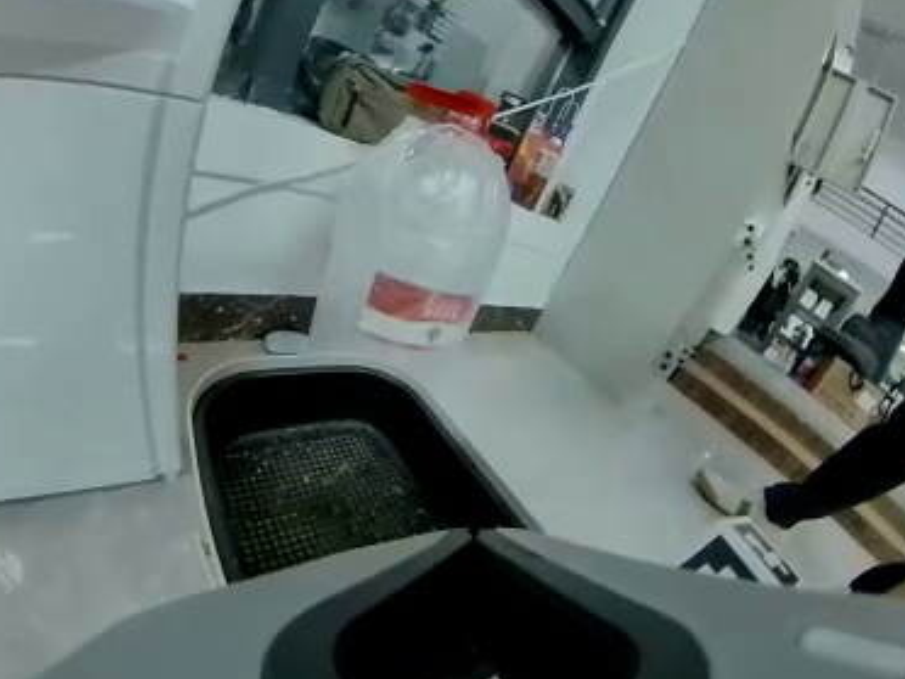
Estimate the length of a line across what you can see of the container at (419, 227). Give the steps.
Real span ≈ 24.2 cm
Opposite edges: (333, 226), (495, 262)
Apparent span = √((495 − 333)² + (262 − 226)²) = 166 px
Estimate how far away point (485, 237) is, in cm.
51.4
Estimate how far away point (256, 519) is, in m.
0.244
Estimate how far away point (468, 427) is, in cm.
69.1
